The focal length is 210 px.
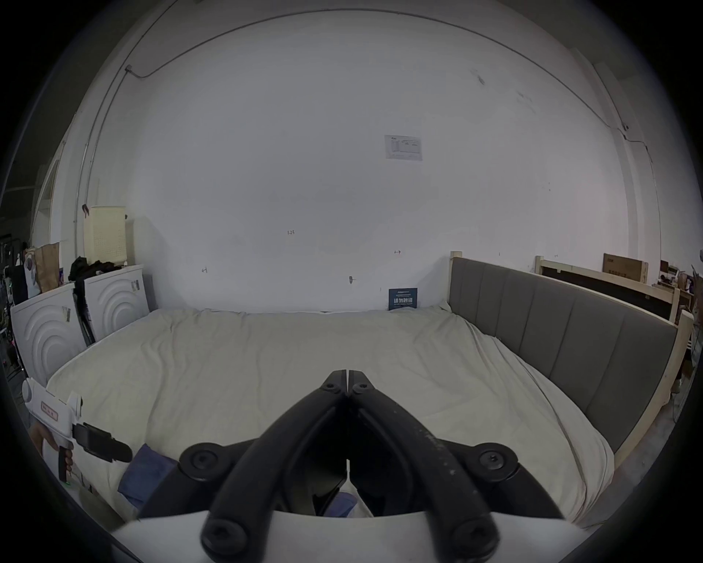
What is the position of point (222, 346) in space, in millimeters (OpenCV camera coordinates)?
(-516, 259, 706)

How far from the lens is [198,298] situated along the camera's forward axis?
1.195 metres

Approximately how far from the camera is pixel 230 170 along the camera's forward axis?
103.7cm

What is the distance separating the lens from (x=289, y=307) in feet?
3.969

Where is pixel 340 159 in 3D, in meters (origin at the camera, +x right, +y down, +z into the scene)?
(-0.063, -0.694, 1.051)

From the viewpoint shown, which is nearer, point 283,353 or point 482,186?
point 283,353

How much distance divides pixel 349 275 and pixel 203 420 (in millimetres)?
980

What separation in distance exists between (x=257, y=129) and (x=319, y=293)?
1.111 m

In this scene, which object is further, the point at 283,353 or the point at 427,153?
the point at 427,153

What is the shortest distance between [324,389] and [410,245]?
1154mm

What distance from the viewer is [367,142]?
3.383 feet

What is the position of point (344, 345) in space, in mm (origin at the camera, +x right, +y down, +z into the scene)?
(-28, 239, 759)

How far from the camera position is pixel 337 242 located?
114.5 cm

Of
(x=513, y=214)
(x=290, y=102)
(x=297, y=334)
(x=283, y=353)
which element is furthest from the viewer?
(x=513, y=214)

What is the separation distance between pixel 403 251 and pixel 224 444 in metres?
1.158

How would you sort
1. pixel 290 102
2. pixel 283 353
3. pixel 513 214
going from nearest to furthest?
1. pixel 283 353
2. pixel 290 102
3. pixel 513 214

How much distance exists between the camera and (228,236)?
112.2 cm

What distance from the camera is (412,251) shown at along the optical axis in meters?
1.162

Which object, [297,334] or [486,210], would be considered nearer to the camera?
[297,334]

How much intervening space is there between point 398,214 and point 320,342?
31.53 inches

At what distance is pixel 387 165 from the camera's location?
1063 millimetres

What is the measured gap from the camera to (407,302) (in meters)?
1.219

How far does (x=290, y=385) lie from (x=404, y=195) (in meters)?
1.079
